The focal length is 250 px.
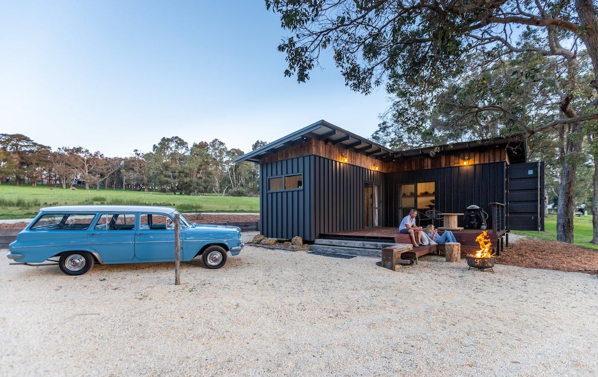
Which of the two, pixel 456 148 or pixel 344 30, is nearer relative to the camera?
pixel 344 30

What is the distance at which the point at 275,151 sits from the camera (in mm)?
10172

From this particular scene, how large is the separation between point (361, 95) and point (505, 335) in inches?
248

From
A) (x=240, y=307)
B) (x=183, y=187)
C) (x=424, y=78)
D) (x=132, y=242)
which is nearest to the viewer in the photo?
(x=240, y=307)

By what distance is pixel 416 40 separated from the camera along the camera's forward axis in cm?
607

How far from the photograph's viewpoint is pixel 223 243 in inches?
238

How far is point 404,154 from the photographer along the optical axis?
1163 centimetres

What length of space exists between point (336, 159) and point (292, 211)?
8.84ft

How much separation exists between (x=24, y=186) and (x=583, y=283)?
3722cm

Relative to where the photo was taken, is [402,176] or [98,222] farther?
[402,176]

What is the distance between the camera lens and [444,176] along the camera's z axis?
11.1 meters

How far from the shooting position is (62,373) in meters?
2.18

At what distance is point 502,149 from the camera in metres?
9.78

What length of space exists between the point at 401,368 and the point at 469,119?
1218 centimetres

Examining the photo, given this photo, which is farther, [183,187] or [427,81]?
[183,187]

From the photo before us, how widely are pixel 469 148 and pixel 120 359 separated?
12.3m

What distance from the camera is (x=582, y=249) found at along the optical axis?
9219 millimetres

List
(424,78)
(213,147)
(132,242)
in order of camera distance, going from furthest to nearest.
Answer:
(213,147)
(424,78)
(132,242)

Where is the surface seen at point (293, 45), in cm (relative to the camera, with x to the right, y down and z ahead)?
(-13, -338, 591)

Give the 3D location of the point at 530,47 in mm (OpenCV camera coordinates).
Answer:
(8275, -5056, 8984)

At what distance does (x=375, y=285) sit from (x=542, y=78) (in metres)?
10.3

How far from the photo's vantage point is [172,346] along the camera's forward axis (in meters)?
2.64

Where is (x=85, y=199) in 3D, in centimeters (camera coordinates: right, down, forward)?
(-1753, 93, 2059)
